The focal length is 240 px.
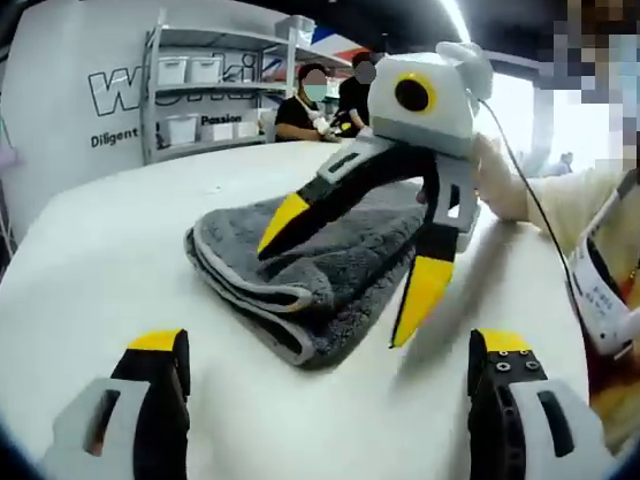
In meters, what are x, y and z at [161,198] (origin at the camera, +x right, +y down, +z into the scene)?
(-0.308, -0.076, 0.397)

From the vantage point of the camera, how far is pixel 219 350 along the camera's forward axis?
5.29 inches

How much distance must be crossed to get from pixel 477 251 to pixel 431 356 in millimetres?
173

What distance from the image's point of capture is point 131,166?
1.820 m

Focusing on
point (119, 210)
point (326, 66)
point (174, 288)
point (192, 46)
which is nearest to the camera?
point (174, 288)

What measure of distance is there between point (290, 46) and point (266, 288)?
2823mm

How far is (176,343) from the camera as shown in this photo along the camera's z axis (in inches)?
3.46

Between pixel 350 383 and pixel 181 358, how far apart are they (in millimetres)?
89

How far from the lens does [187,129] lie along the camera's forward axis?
181.5 centimetres

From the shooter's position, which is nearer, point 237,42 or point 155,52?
point 155,52

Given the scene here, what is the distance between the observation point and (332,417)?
101 mm

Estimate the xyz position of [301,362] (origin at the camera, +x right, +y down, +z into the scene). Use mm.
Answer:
(-11, 70, 128)

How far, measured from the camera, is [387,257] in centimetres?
21.4

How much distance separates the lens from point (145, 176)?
58.9 centimetres

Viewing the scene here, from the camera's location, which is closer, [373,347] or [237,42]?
[373,347]

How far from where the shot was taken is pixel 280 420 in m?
0.097

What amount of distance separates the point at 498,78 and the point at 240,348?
6.185 m
